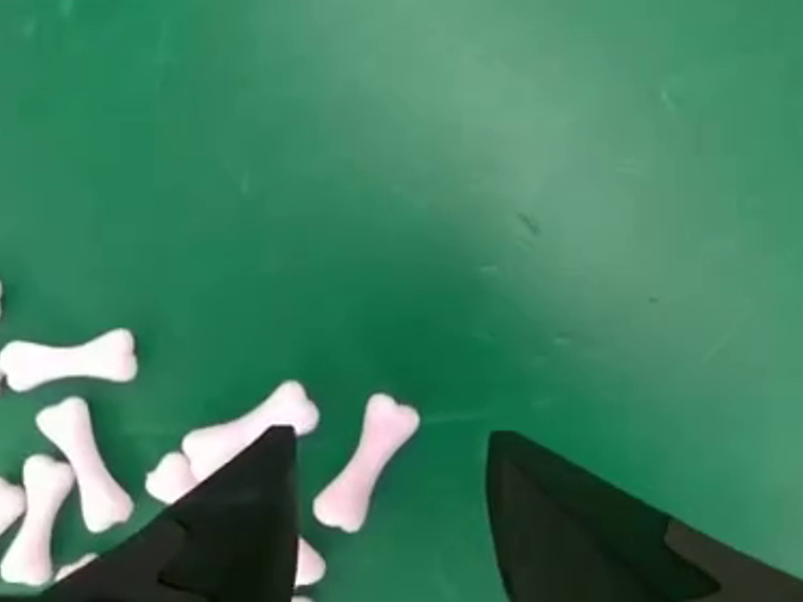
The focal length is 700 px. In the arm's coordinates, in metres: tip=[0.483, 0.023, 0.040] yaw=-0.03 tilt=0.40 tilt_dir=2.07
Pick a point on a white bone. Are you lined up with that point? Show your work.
White bone: at (367, 461)
Going straight down, the gripper lands at: (406, 444)
Offset right in the picture ≈ -0.007 m
Offset up in the picture ≈ -0.003 m
Picture right, in the arm's axes = (cos(yaw), sin(yaw)) = (cos(-0.03), sin(-0.03)) = (1.000, -0.030)
Picture up, in the arm's axes = (-sin(yaw), cos(yaw)) = (0.030, 1.000)
Move = offset right × picture right + offset up × picture up = -0.007 × (1.000, -0.030) + (-0.003) × (0.030, 1.000) = (-0.007, -0.003) m
Target = tip + move = (0.483, 0.023) + (-0.007, -0.003) = (0.476, 0.020) m
Length of the move = √((-0.007)² + (-0.003)²) = 0.008 m
Lined up (within 0.02 m)? 0.008 < 0.02, so yes
